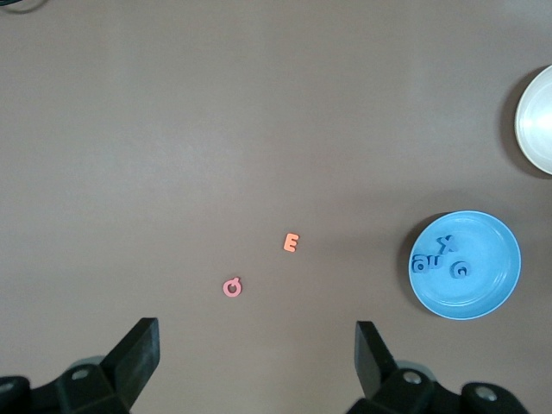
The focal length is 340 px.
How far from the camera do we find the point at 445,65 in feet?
1.899

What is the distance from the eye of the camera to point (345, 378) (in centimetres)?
64.3

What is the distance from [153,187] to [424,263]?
0.511 m

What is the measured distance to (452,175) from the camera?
1.961 ft

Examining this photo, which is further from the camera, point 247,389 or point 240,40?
point 247,389

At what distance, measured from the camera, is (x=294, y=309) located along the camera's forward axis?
630 mm

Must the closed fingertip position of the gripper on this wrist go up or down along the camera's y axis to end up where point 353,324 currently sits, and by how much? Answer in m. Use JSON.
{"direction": "down", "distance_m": 0.154}

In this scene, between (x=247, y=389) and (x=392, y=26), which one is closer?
(x=392, y=26)

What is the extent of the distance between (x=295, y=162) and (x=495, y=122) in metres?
0.361

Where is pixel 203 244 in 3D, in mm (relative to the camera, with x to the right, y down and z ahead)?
(-140, 63, 620)

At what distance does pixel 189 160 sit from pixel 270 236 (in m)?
0.202

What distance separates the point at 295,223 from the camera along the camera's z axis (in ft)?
2.011

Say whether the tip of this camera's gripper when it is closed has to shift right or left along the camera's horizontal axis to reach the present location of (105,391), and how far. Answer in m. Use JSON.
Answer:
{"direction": "left", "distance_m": 0.039}

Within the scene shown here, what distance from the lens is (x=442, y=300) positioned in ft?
2.007

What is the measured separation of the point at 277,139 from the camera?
1.960ft

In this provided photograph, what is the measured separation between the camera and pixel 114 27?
0.583 meters

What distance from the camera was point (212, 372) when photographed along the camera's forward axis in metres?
0.647

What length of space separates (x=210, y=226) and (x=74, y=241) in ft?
0.852

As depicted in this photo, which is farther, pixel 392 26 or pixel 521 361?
pixel 521 361

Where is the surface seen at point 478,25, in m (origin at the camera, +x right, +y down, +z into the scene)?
(0.344, -0.319, 0.571)

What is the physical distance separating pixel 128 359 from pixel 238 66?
1.831ft

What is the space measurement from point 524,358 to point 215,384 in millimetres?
595

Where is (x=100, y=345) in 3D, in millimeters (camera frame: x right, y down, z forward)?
(-347, 263, 646)

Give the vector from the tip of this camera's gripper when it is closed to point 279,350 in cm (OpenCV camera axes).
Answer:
(1.1, 20.6, 47.5)

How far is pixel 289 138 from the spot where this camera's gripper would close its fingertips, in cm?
47.4
